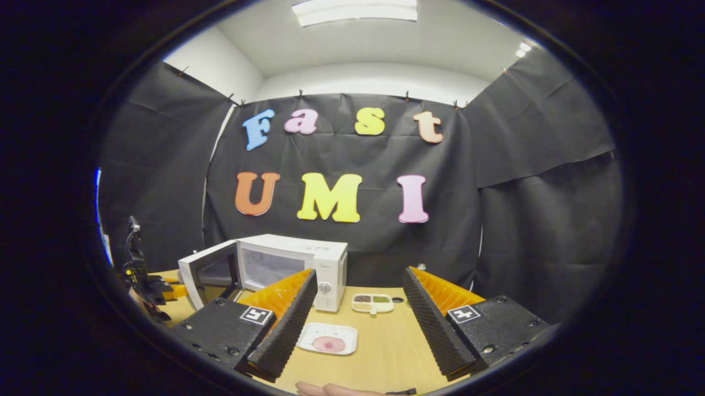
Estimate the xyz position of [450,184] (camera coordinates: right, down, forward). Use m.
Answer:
(0.569, -0.115, 0.944)

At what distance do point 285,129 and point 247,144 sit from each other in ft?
0.95

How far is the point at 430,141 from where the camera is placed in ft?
3.30

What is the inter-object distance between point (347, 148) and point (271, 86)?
1.63 metres

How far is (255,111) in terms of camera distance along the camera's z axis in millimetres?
1005

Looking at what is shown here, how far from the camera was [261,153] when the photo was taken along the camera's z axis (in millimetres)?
1012

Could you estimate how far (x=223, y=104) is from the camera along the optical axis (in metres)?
0.86

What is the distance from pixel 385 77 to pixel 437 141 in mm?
1089

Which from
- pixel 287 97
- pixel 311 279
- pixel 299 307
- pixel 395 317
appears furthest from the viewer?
pixel 287 97

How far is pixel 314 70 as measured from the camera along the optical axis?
59.30 inches

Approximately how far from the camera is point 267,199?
3.213ft

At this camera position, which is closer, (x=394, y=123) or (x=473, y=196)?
(x=473, y=196)

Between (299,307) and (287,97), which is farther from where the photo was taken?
(287,97)

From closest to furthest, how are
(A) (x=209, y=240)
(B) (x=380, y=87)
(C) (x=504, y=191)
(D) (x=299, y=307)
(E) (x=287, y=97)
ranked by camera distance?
1. (D) (x=299, y=307)
2. (C) (x=504, y=191)
3. (A) (x=209, y=240)
4. (E) (x=287, y=97)
5. (B) (x=380, y=87)

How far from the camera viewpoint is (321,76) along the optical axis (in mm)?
1458

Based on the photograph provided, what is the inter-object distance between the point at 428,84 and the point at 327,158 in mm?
1358

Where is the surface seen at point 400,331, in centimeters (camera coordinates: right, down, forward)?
(13.5, 44.0, 37.8)

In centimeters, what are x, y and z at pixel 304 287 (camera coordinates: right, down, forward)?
(-3.6, 7.0, 10.9)

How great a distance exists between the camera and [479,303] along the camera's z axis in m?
0.06

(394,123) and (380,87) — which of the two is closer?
(394,123)

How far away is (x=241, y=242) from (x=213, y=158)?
2.626ft

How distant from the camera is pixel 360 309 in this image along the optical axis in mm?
514

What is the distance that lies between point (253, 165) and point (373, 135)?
80.5 cm
